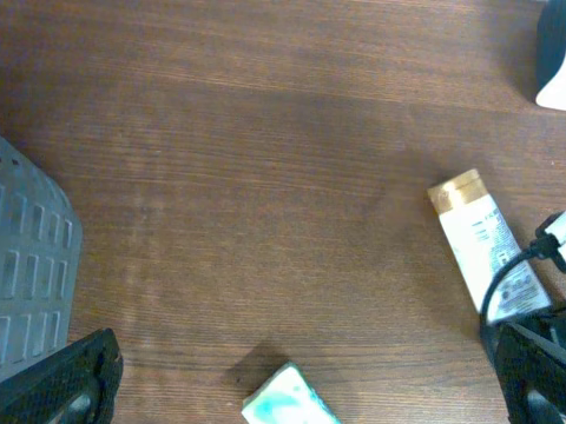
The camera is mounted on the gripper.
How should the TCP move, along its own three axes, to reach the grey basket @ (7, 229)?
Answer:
left 0.172 metres, down 0.030 metres, forward 0.117 metres
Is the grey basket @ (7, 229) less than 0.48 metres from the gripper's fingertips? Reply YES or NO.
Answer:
YES
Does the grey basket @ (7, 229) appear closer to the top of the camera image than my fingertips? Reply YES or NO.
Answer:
YES
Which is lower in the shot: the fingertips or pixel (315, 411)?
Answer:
pixel (315, 411)
